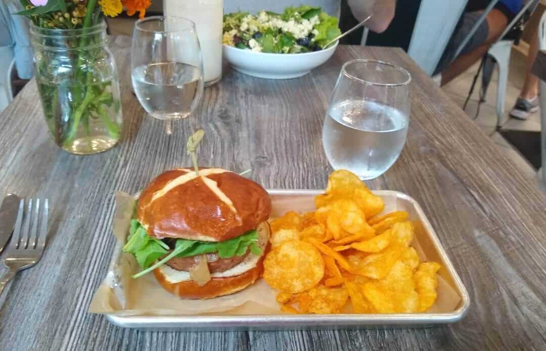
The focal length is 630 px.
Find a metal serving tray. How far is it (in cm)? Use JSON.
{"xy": [322, 320], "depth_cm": 54.2}
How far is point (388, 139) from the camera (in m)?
0.72
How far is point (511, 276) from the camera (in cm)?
64.2
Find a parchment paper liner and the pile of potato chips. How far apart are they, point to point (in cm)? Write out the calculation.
Parchment paper liner: pixel (233, 303), depth ≈ 59.9 cm
Pile of potato chips: pixel (347, 256), depth ≈ 62.7 cm
Difference in the image plane ≈ 11.9 cm
Depth difference = 62.7 - 59.9 = 2.8 cm
Distance = √(difference in the image plane² + depth difference²) = √(11.9² + 2.8²) = 12.2 cm
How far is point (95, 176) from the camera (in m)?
0.75
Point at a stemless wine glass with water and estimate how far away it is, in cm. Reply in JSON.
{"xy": [367, 118], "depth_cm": 73.5}
